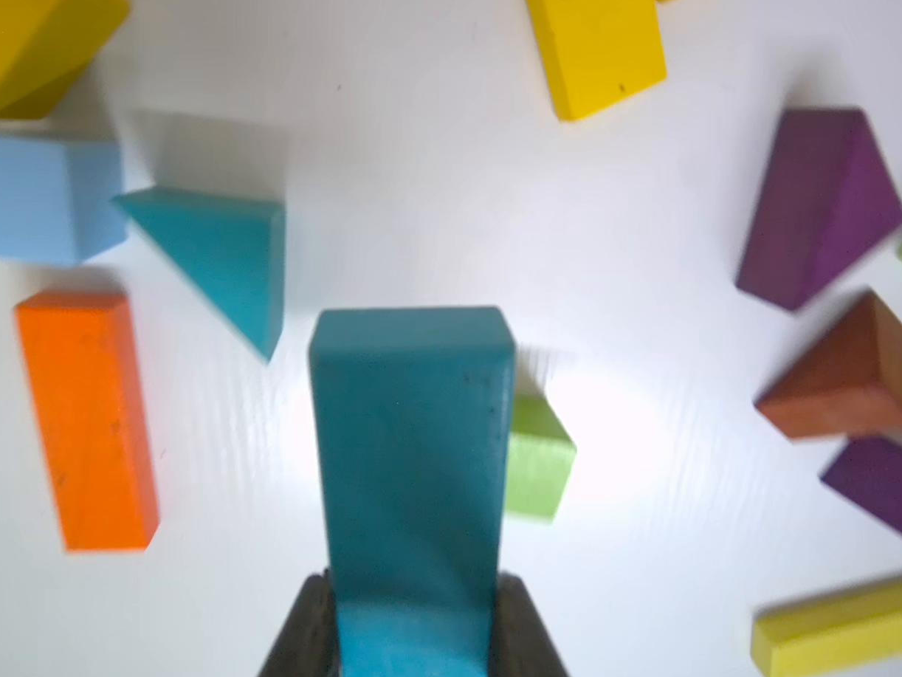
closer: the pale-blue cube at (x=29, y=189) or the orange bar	The pale-blue cube
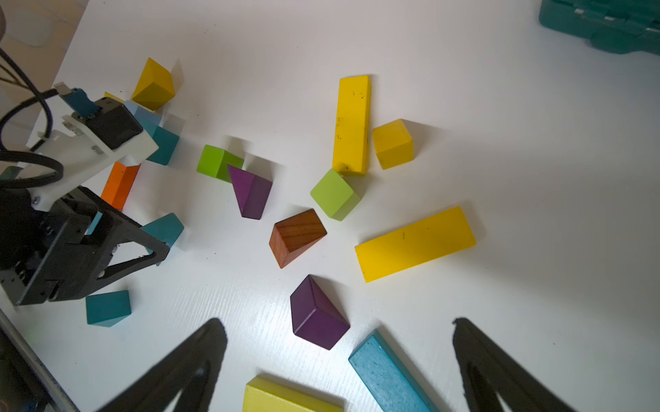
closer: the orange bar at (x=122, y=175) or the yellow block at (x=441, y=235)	The yellow block
